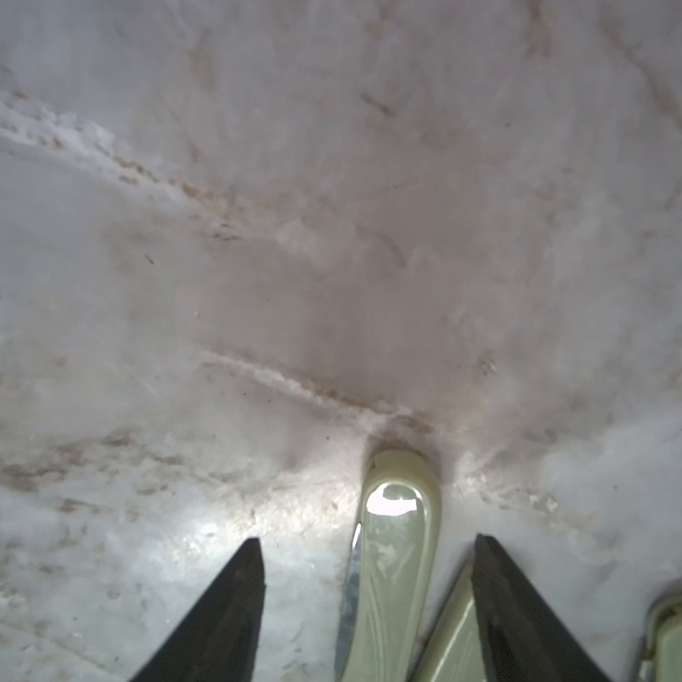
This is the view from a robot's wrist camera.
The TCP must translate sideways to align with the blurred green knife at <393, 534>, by 0.005 m right.
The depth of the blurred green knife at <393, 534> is 0.103 m.
